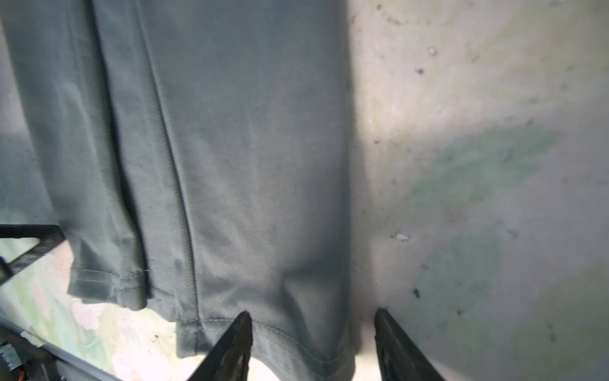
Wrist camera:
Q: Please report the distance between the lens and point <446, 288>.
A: 83 mm
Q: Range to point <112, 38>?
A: 112 mm
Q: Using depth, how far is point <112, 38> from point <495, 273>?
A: 202 mm
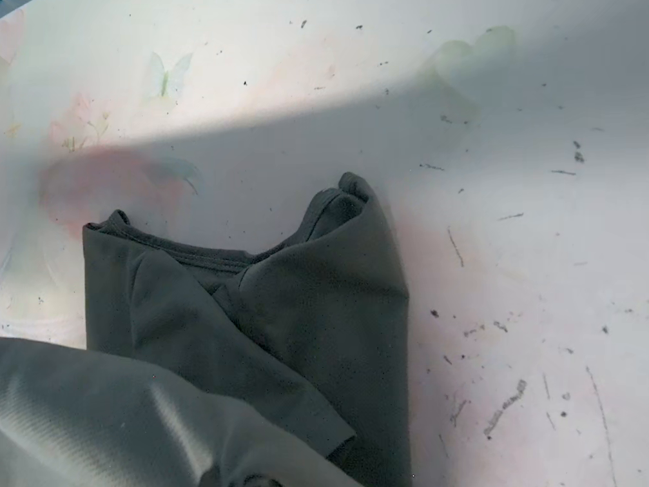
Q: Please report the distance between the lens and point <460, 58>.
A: 231 mm
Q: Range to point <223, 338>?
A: 239 mm
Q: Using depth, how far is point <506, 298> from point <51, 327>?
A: 327 mm
